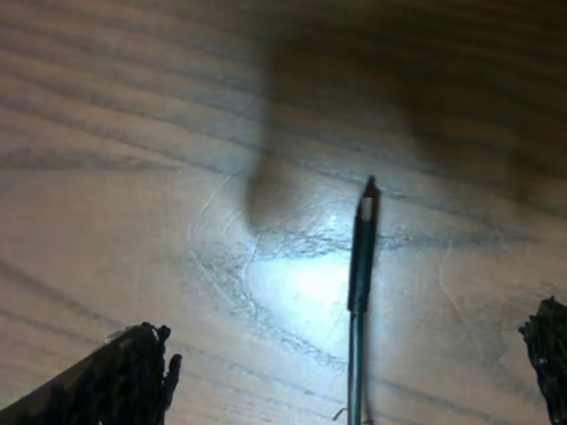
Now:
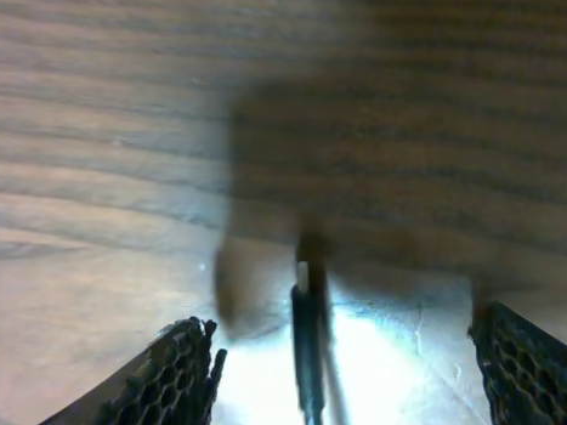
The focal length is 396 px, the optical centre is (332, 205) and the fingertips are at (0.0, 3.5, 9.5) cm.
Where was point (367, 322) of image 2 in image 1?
[403, 252]
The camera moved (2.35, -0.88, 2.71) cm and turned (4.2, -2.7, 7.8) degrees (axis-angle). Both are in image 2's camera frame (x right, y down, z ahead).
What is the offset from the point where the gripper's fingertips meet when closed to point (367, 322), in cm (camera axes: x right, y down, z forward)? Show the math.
Match in image 1: (403, 252)
Lens distortion: small
With the camera's turn undone = (403, 252) rotated by (-4.2, 2.7, -7.8) degrees = (431, 271)
Disparity in x = 431 - 367 = 64 px
Pixels from centre = 431 - 332 = 99 px
Depth = (focal length × move right - pixels from centre × move ahead) / disparity = (396 × 2.35 - 99 × 2.71) / 64 = (930.6 - 268.29) / 64 = 662.31 / 64 = 10.3 cm
Right of the camera = (x - centre x) × depth / focal length = (367 - 332) × 10.3 / 396 = 0.9 cm
Down from the camera = (y - centre y) × depth / focal length = (322 - 205) × 10.3 / 396 = 3.0 cm
From the fingertips = (right, down, depth) - fingertips = (0.9, 3.0, 10.3) - (0.0, 3.5, 9.5) = (0.9, -0.5, 0.8) cm
Between the fingers? maybe
